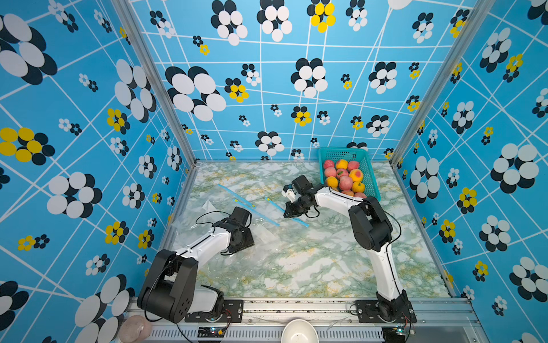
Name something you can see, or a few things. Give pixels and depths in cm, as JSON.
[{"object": "pink red peach", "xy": [346, 182], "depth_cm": 104.8}, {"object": "aluminium front rail", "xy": [265, 320], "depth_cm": 73.7}, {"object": "white bowl", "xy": [298, 330], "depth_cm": 69.1}, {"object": "pink peach in basket", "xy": [329, 171], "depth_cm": 110.6}, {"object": "yellow peach in basket", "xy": [342, 163], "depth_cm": 114.2}, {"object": "pink translucent object", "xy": [134, 328], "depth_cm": 71.3}]
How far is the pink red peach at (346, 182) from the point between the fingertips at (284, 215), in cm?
35.1
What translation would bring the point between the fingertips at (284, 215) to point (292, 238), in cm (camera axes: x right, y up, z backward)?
3.5, -9.0, 5.7
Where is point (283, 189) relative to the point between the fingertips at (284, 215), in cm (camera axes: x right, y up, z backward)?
-0.4, 12.6, 2.4
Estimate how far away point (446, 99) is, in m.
0.881
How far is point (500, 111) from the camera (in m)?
0.664
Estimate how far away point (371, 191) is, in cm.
99.8
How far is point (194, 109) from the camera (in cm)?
101.4
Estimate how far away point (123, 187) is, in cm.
73.6
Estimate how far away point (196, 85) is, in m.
0.928
